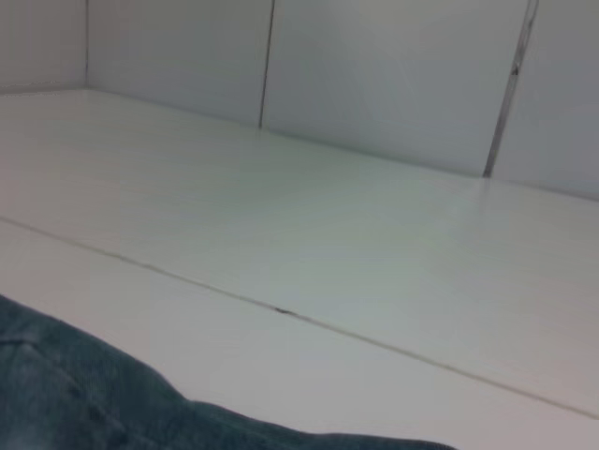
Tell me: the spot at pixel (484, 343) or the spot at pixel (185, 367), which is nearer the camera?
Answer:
It looks like the spot at pixel (185, 367) is nearer.
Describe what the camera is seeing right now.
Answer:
A mostly empty white surface with a thin dark seam running diagonally across it, backed by pale panels with dark vertical joints. Dark blue-green fabric fills the lower left corner and runs along the bottom edge. The image is a bit soft.
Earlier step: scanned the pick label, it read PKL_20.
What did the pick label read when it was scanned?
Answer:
The pick label read PKL_20.
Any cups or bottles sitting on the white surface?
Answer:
No, none in view.
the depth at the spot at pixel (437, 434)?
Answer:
0.283 m, roughly.
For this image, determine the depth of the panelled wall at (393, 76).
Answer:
0.853 m, roughly.
